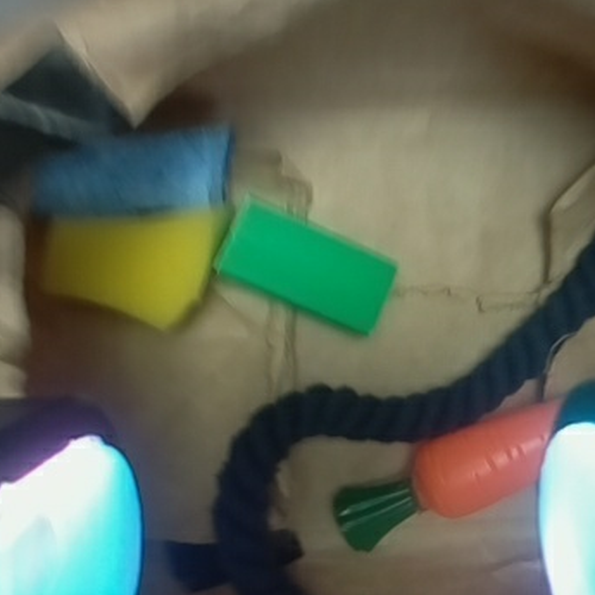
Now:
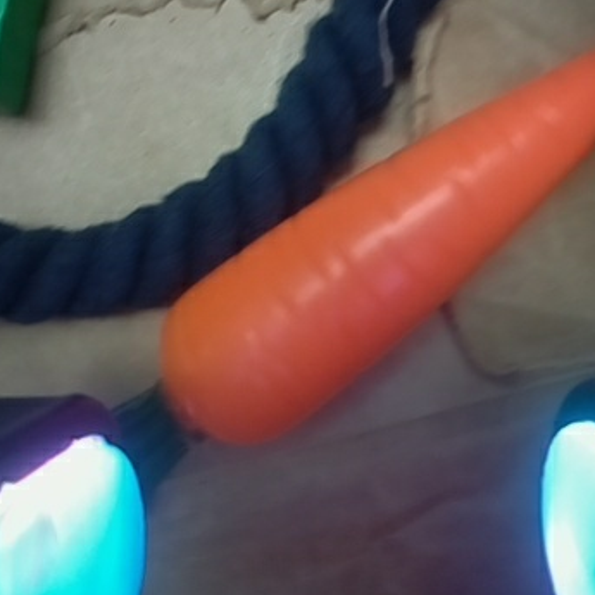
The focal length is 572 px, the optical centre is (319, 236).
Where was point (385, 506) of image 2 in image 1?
[487, 558]
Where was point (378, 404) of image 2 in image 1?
[496, 507]
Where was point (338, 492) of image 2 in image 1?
[467, 547]
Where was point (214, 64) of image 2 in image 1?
[456, 328]
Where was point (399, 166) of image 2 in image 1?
[544, 410]
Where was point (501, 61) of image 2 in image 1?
[587, 357]
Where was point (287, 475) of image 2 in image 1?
[445, 534]
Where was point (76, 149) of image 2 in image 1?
[380, 353]
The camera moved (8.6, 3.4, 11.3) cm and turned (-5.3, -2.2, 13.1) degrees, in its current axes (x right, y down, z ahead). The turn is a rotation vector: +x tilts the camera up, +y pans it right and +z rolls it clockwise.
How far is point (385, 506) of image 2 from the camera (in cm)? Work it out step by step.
In image 1: (487, 558)
Lens distortion: too large to triangulate
Depth ≈ 10.9 cm
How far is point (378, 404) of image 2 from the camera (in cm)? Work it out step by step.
In image 1: (496, 507)
Lens distortion: too large to triangulate
Depth ≈ 10.9 cm
